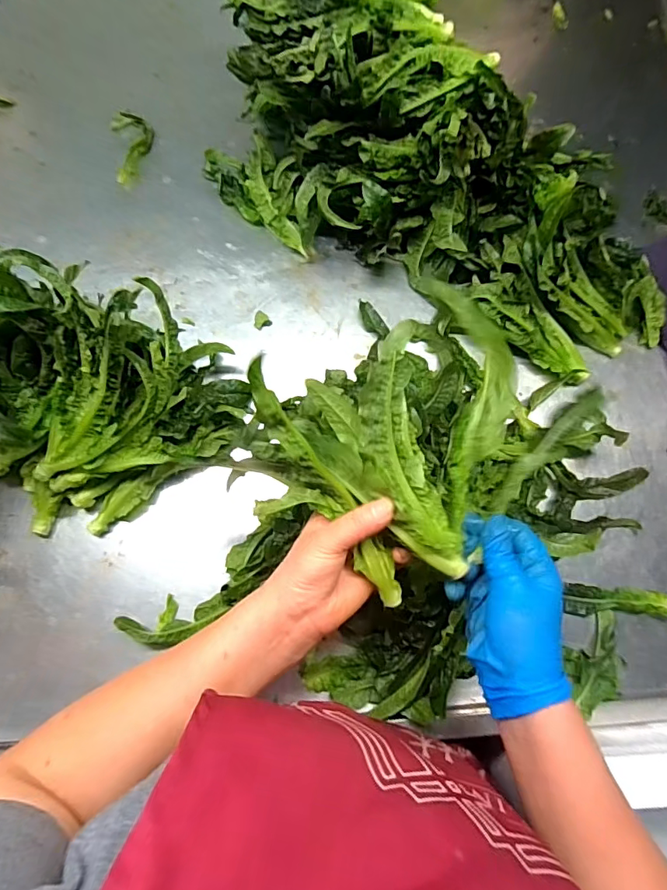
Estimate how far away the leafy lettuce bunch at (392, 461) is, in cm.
32.7
